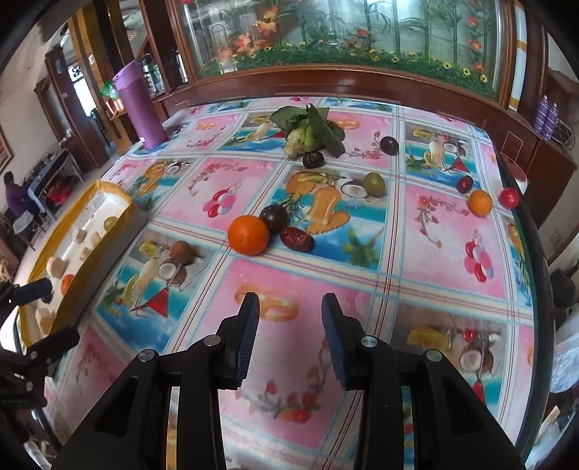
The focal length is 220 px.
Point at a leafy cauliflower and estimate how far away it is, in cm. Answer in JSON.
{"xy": [308, 132], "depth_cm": 26.4}
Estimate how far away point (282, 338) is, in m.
0.153
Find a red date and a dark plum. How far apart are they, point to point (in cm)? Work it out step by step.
Red date: at (298, 239), depth ≈ 18.9 cm
Dark plum: at (274, 218), depth ≈ 19.8 cm
Gap in the image plane ≈ 2.8 cm
Depth gap = 19.8 − 18.9 = 0.9 cm
Total distance = √(gap in the image plane² + depth gap²) = √(2.8² + 0.9²) = 2.9 cm
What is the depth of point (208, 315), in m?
0.170
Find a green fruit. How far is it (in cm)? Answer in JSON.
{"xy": [375, 183], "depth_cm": 21.5}
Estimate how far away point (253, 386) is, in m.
0.133
